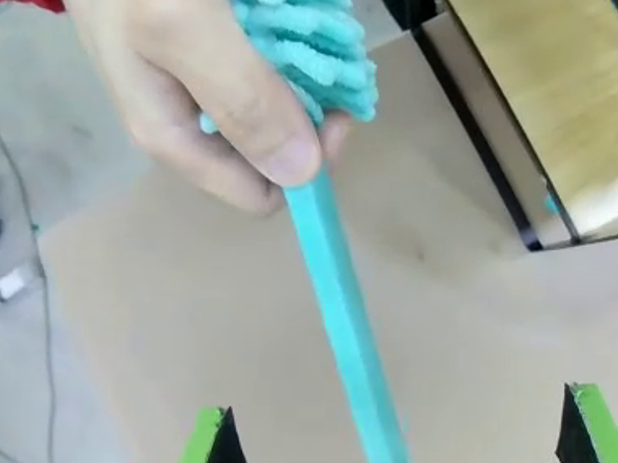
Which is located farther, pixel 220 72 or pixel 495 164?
pixel 495 164

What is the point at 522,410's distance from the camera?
0.428 m

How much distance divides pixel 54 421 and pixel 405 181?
146.0 centimetres

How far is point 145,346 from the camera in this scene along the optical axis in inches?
19.61

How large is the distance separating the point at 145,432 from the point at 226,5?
43.5 centimetres

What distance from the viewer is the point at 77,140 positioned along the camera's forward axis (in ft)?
5.211

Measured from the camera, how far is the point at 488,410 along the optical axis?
433mm

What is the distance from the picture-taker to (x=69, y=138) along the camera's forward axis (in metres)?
1.594

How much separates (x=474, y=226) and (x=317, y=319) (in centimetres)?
14.4

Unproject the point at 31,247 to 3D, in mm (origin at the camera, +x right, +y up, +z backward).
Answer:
(-811, -43, -1593)

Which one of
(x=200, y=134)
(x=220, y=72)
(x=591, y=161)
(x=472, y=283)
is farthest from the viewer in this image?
(x=472, y=283)

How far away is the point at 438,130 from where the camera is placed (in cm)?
45.9

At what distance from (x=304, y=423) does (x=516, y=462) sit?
0.175 metres

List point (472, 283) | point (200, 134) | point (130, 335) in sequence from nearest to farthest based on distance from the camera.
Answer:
point (200, 134)
point (472, 283)
point (130, 335)

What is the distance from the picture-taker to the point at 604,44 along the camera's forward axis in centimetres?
28.2

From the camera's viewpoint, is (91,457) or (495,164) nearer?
(495,164)

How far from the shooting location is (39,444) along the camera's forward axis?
1535 mm

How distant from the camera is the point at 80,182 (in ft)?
5.179

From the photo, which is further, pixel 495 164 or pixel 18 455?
pixel 18 455

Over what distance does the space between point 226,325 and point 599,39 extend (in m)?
0.354

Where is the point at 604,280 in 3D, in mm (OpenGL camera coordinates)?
(231, -38, -421)

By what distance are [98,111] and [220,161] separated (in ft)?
5.066

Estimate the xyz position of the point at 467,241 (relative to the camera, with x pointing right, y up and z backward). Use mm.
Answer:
(123, -7, -447)
